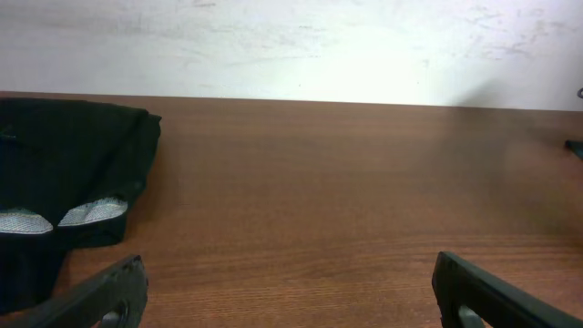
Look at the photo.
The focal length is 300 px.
[request] What depth does the camera see point x=339, y=143 at?
[reply] About 19.5 inches.
[request] point x=368, y=118 further from lens than point x=183, y=166
[reply] Yep.
[request] Which is further off, point x=354, y=225 or point x=373, y=281?
[reply] Point x=354, y=225.
[request] Camera-to-point x=335, y=86 range?
[reply] About 24.5 inches.
[request] Please report the distance between the lens and point x=272, y=94.
[reply] About 24.1 inches.
